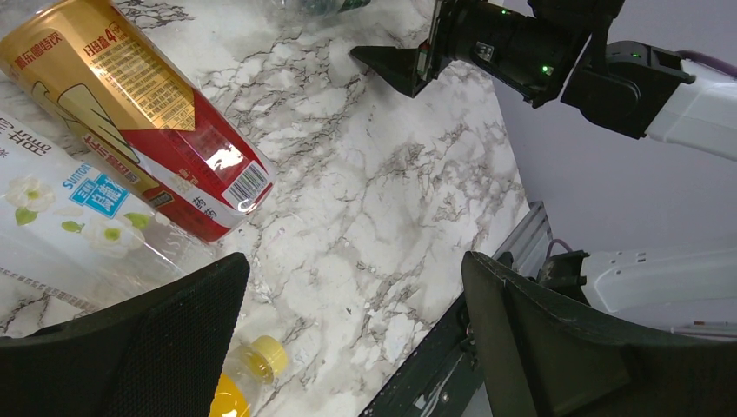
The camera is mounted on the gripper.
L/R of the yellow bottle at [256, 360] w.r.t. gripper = left
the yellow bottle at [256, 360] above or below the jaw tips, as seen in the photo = below
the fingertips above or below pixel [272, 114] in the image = below
